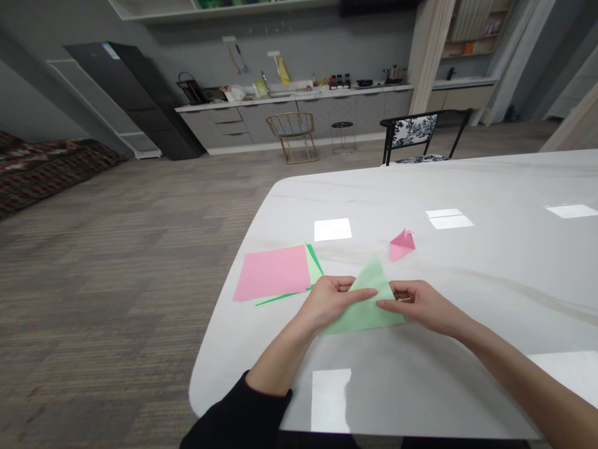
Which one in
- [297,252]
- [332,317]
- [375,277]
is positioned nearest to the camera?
[332,317]

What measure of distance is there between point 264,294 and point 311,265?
0.393ft

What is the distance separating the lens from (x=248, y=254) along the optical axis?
0.519 metres

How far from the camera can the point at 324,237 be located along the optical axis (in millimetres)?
509

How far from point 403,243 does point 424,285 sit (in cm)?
17.6

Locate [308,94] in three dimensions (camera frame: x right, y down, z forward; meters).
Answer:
(0.148, -2.355, 2.776)

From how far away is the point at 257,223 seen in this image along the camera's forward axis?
1.980 feet

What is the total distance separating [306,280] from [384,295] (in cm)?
17.6

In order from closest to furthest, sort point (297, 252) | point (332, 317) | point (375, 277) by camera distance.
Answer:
point (332, 317)
point (375, 277)
point (297, 252)

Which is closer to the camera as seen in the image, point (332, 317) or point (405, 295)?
point (332, 317)

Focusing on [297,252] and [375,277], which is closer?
[375,277]

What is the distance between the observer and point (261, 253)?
51.0 centimetres

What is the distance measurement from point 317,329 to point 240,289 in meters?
0.229

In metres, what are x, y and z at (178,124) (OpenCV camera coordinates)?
(-1.644, -1.875, 3.217)

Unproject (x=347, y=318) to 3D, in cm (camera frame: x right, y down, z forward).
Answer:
(7.5, 19.4, 29.4)

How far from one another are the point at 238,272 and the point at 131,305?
1369 mm

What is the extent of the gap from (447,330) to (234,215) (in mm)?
1855

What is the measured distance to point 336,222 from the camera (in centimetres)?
54.6

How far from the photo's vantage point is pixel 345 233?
1.663 feet

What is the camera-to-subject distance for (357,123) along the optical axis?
2853 millimetres

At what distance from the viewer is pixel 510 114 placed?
276.4cm

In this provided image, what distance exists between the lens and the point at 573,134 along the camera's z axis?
1.394 m
